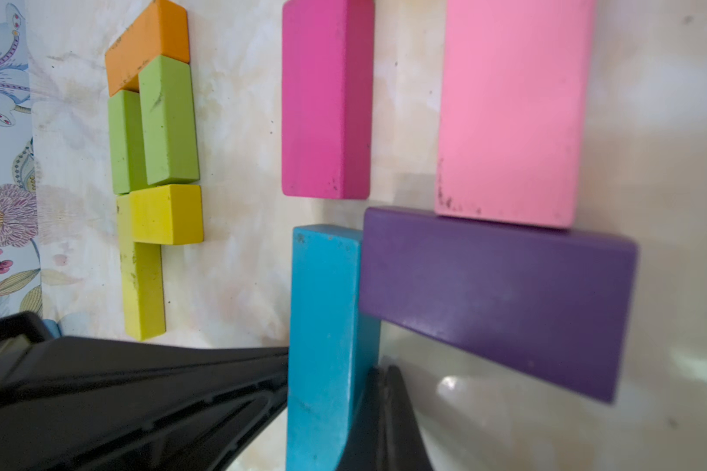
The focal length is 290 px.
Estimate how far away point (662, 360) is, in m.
0.062
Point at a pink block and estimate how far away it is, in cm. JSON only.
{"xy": [518, 27], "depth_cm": 5.9}
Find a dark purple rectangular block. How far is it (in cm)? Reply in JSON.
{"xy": [516, 292], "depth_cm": 6.2}
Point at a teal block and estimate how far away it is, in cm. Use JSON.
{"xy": [333, 339], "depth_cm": 8.8}
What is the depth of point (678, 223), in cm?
5.9
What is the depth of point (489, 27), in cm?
6.2
